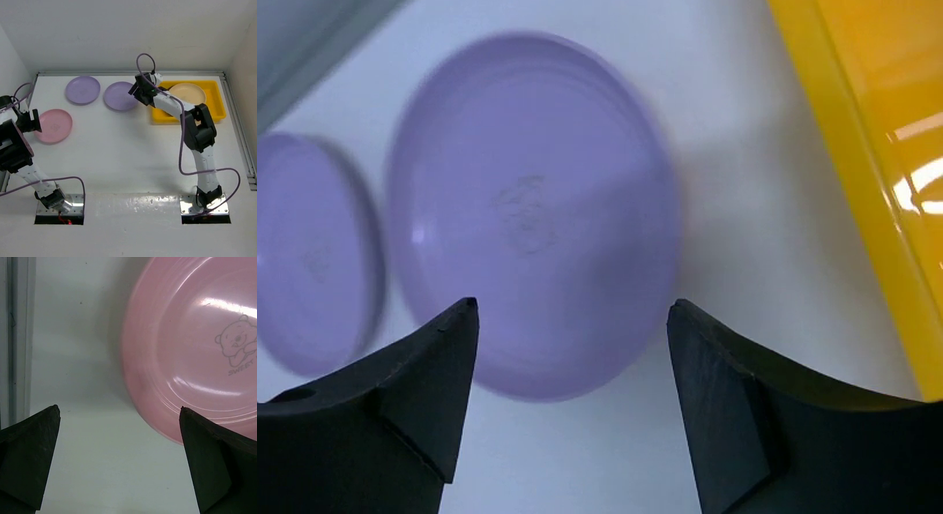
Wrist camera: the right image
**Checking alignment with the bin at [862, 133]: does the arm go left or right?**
right

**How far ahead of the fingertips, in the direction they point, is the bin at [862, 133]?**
0.049 m

